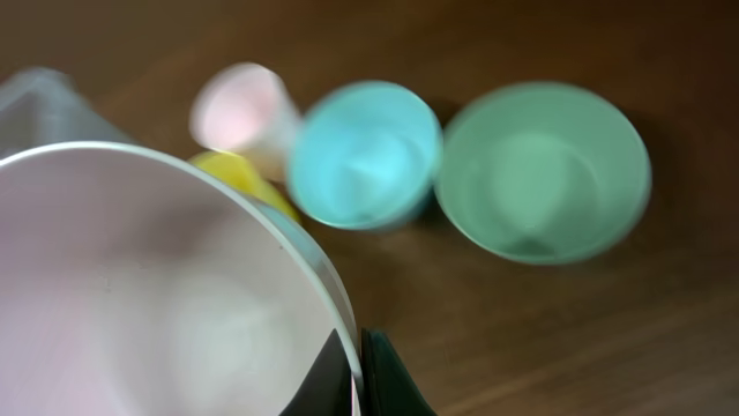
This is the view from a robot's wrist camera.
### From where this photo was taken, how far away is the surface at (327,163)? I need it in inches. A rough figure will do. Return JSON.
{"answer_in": 13}

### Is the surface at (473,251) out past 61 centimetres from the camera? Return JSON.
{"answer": false}

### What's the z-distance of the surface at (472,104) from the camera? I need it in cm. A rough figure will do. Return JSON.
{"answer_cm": 31}

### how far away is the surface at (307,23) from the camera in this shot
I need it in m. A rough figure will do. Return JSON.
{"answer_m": 0.42}

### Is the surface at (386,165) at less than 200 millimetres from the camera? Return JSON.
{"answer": false}

